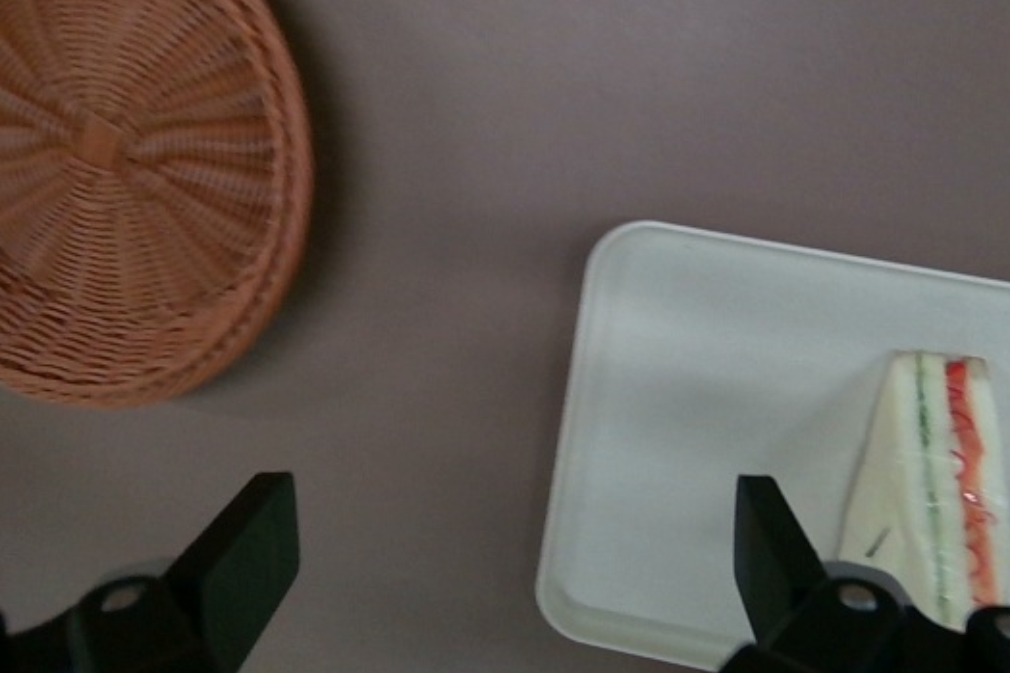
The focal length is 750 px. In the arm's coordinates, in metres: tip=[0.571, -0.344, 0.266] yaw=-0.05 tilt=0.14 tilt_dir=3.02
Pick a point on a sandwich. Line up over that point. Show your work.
Sandwich: at (935, 481)
Spot straight below the gripper: (617, 265)
Error right in the image ≈ 0.159 m
Error up in the image ≈ -0.095 m
Image right, in the arm's axes = (cos(yaw), sin(yaw)) = (cos(-0.05), sin(-0.05)) = (0.999, -0.050)
Image up, in the arm's axes = (-sin(yaw), cos(yaw)) = (0.050, 0.999)
Move = error right * image right + error up * image up = 0.159 * (0.999, -0.050) + (-0.095) * (0.050, 0.999) = (0.154, -0.103) m
Goal = tip + move = (0.571, -0.344) + (0.154, -0.103) = (0.725, -0.447) m
Distance to move = sqrt(0.154^2 + (-0.103)^2) = 0.185 m
Lined up before the move (within 0.02 m)? 0.185 >= 0.02, so no
